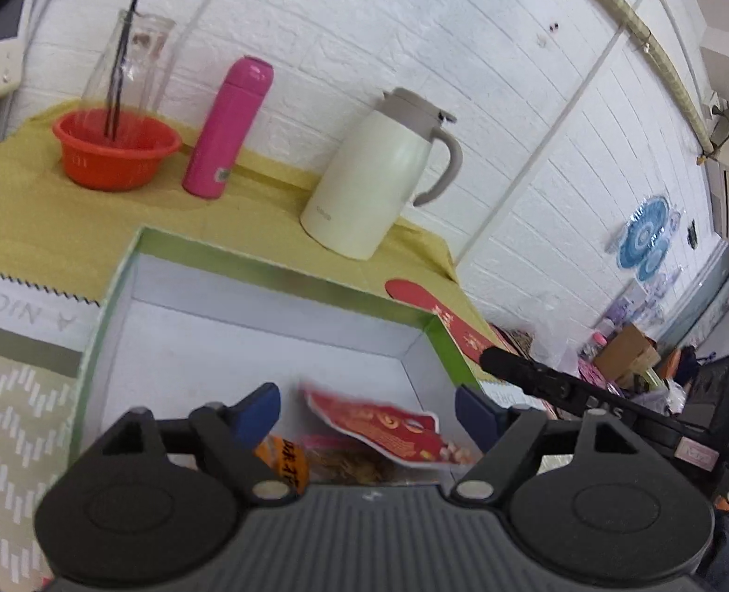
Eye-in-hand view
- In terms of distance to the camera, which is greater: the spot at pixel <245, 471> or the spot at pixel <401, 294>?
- The spot at pixel <401, 294>
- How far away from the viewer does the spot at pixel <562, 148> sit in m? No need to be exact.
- 0.63 metres
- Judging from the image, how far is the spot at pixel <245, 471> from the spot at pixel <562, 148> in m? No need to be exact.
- 0.81 metres
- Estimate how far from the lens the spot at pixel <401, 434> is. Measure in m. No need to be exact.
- 0.23 metres
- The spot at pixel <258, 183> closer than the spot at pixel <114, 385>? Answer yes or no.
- No
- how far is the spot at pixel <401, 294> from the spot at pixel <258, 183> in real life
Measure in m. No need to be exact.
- 0.28 metres
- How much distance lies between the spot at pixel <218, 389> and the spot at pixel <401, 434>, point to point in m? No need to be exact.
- 0.13 metres
